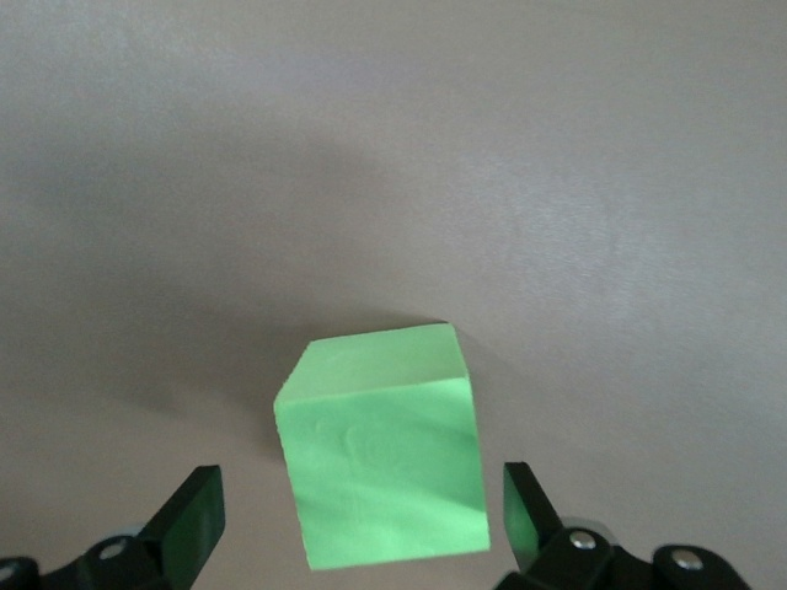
(1) Need the left-right offset of the green block wrt the fingertips. (Unit: metres)
Solution: 0.005 to the right
(2) Find how much the green block is above or below the end effector axis, per the wrist camera. (Unit: metres)
Solution: 0.028 up
